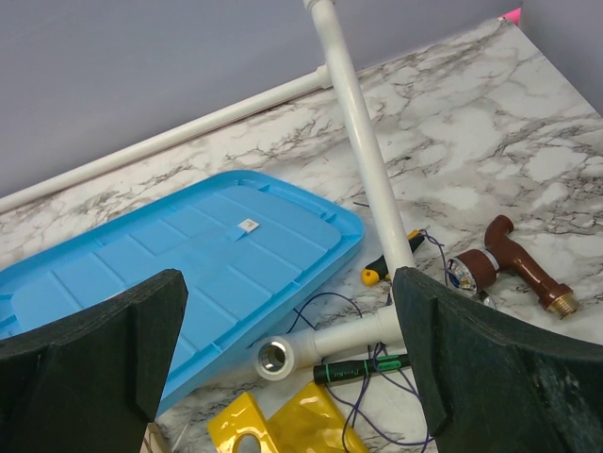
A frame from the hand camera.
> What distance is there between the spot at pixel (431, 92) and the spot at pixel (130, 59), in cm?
Around 43.5 cm, point to point.
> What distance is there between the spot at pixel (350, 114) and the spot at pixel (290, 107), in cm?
Around 25.9 cm, point to point.
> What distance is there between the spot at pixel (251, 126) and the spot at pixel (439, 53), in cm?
Around 30.7 cm, point to point.
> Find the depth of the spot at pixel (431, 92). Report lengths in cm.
It's 50.7 cm away.
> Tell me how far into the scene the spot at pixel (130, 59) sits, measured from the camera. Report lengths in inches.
21.1 in or so.
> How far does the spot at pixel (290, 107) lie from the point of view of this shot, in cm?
Maybe 59.3 cm.
